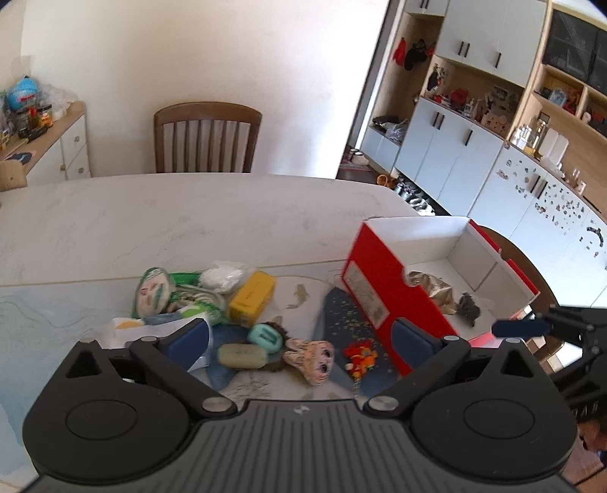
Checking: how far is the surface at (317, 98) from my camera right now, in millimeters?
1212 mm
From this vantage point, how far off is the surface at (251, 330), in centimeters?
30.7 cm
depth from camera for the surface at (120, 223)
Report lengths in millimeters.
415 mm
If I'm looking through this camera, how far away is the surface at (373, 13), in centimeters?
95.7 cm
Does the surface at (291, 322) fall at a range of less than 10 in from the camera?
no
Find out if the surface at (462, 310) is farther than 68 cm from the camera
no
